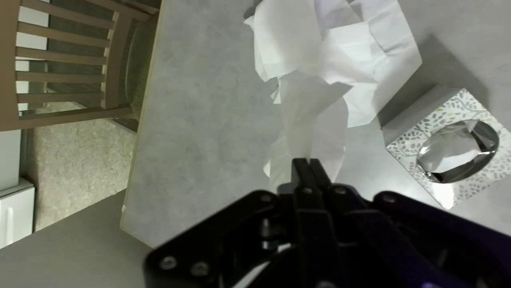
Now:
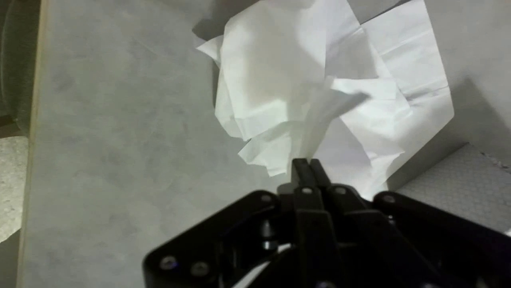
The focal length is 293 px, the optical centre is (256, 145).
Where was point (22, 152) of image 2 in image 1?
[128, 143]
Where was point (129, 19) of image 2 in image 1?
[207, 13]
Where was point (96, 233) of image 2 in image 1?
[177, 160]
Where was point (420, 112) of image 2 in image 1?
[394, 60]
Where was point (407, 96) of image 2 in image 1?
[385, 50]
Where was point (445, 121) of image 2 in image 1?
[415, 67]
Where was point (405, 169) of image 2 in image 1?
[390, 107]
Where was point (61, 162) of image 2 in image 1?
[160, 109]
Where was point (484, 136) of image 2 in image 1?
[449, 78]
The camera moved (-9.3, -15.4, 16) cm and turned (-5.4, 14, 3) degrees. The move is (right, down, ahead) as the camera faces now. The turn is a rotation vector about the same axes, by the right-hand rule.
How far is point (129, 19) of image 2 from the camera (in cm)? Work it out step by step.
In image 1: (207, 13)
Lens distortion: small
With the camera's turn undone = (207, 13) rotated by (5.4, -14, -3) degrees = (115, -29)
Disparity in y = -29 − 19 = -48 px
Pixels from centre = -29 − 145 = -174 px
Depth = (focal length × move down − pixels from centre × move ahead) / disparity = (293 × (-15.4) − (-174) × 16) / (-48) = (-4512.2 − (-2784)) / (-48) = -1728.2 / (-48) = 36.0 cm
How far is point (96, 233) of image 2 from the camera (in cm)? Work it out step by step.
In image 1: (177, 160)
Lens distortion: small
With the camera's turn undone = (177, 160) rotated by (5.4, -14, -3) degrees = (93, 139)
Disparity in y = 139 − 233 = -94 px
Pixels from centre = 139 − 145 = -6 px
Depth = (focal length × move down − pixels from centre × move ahead) / disparity = (293 × (-15.4) − (-6) × 16) / (-94) = (-4512.2 − (-96)) / (-94) = -4416.2 / (-94) = 47.0 cm
